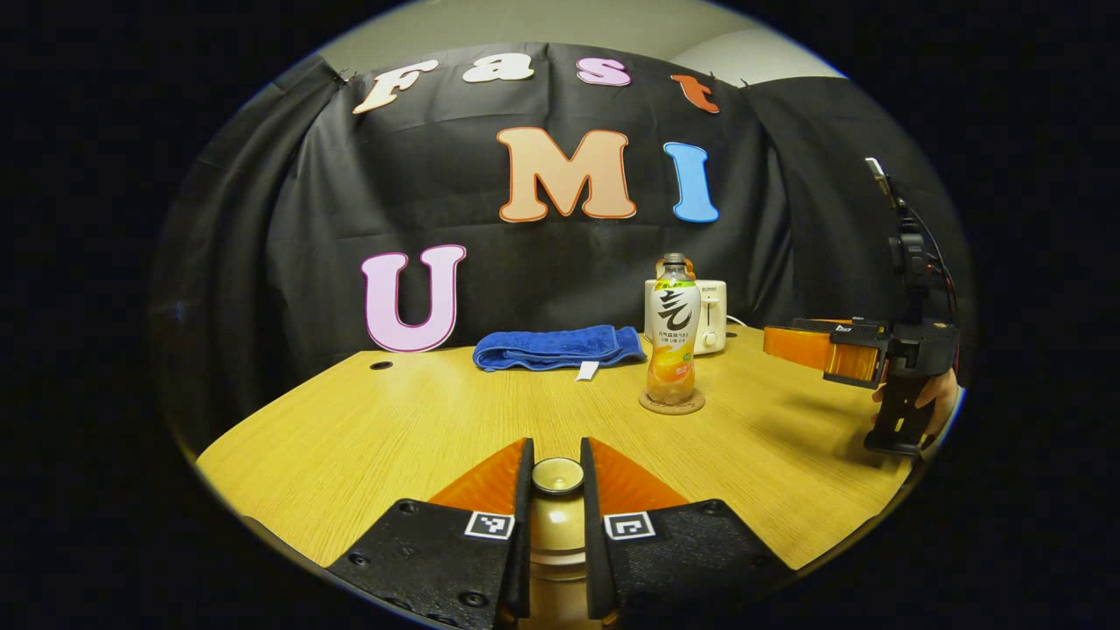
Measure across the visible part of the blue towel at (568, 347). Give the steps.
True size ≈ 34.5 cm
Endpoints: (473, 354), (640, 343)
Size in pixels = √((640 - 473)² + (354 - 343)²) = 167 px
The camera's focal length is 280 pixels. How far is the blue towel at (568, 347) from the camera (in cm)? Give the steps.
Depth = focal length × true size / size in pixels = 280 × 34.5 / 167 = 57.8 cm
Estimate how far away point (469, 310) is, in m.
0.691
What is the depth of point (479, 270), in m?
0.678
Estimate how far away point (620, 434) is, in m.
0.265
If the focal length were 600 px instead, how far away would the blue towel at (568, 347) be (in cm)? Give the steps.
Depth = focal length × true size / size in pixels = 600 × 34.5 / 167 = 124.0 cm
